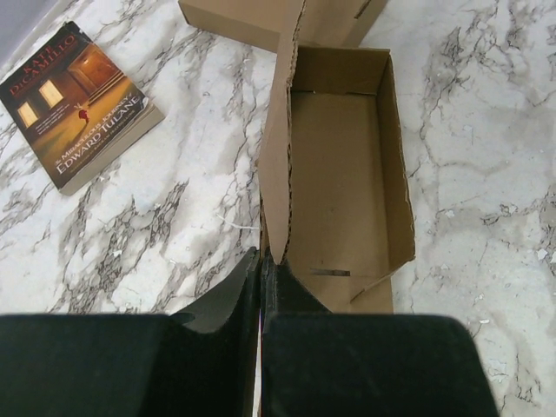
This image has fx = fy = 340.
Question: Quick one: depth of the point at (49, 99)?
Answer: 38.1 cm.

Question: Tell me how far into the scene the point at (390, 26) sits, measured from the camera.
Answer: 35.1 cm.

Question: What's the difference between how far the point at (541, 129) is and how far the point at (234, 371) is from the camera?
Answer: 22.7 cm.

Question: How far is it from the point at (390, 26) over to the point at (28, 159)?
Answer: 41.9 cm.

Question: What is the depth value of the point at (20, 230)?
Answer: 34.1 cm.

